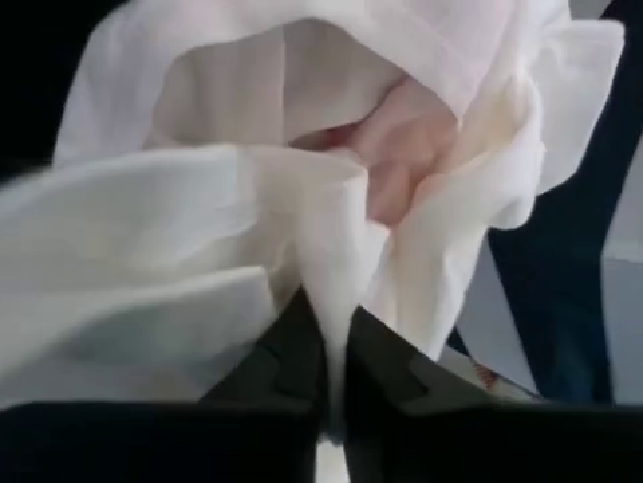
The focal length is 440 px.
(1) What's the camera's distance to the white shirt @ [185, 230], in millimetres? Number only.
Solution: 103
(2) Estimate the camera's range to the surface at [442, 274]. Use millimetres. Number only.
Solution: 117
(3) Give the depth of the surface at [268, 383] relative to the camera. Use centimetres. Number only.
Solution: 6.1
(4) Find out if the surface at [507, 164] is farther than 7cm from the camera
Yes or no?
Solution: yes
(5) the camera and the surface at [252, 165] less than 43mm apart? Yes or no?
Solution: no
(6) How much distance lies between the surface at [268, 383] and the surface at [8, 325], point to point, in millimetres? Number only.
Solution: 73
